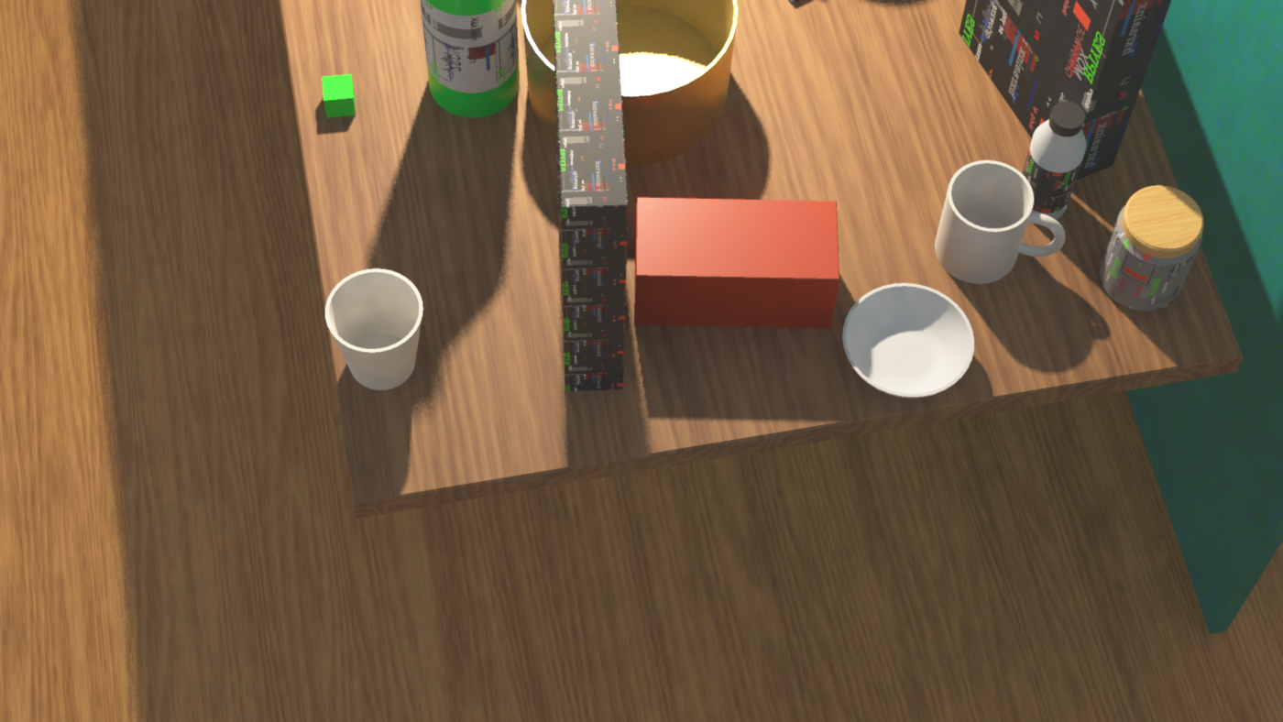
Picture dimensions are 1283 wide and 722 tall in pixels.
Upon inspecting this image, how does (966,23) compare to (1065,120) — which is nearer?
(1065,120)

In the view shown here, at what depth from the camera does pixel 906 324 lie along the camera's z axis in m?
2.043

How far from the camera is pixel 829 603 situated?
265.0 centimetres

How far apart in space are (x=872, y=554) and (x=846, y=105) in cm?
70.6

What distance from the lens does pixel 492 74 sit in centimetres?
210.3

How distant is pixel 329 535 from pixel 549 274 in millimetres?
736

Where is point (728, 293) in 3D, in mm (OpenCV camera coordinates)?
(77, -60, 1993)

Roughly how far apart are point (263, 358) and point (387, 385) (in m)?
0.842

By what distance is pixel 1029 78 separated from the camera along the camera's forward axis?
2109mm

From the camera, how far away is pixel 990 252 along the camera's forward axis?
202.5 cm

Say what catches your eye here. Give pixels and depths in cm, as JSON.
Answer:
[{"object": "block", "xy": [338, 95], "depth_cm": 212.9}, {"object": "mug", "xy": [991, 208], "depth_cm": 209.1}]

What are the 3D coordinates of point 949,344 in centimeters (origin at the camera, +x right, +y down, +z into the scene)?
(27.8, -1.5, 202.6)

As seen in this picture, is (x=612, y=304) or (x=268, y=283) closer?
(x=612, y=304)

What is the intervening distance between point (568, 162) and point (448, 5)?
311 millimetres

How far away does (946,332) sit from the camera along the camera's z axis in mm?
2031

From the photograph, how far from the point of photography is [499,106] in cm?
215.3

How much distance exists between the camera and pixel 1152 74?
2535mm

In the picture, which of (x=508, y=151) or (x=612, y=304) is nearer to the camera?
(x=612, y=304)
